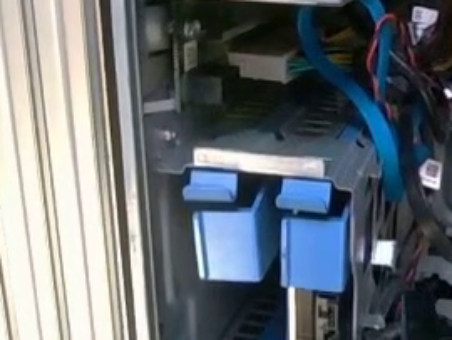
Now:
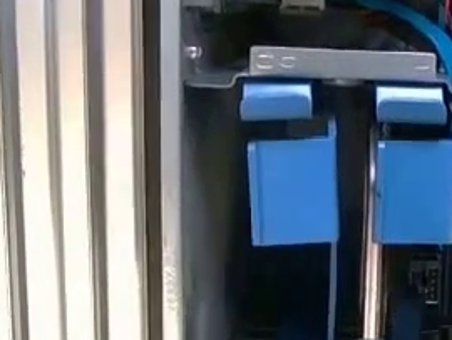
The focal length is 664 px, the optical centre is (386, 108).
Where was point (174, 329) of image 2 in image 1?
[145, 332]
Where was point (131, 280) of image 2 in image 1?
hidden
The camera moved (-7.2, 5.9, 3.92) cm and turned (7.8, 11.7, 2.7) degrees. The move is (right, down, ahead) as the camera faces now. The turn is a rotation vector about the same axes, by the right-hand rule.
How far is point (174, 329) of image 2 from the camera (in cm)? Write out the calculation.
Match in image 1: (145, 332)
Lens distortion: small
With the camera's turn undone = (145, 332) rotated by (-7.8, -11.7, -2.7) degrees = (-30, 486)
Parallax in x = -30 - 174 = -204 px
Pixels from centre = -30 - 386 = -416 px
Depth = (focal length * move right - pixels from centre * move ahead) / parallax = (664 * (-7.2) - (-416) * 3.92) / (-204) = (-4780.8 - (-1630.72)) / (-204) = -3150.08 / (-204) = 15.4 cm
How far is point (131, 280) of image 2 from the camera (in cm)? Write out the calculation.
Match in image 1: hidden, so can't triangulate
Depth by eye ≈ 32.4 cm
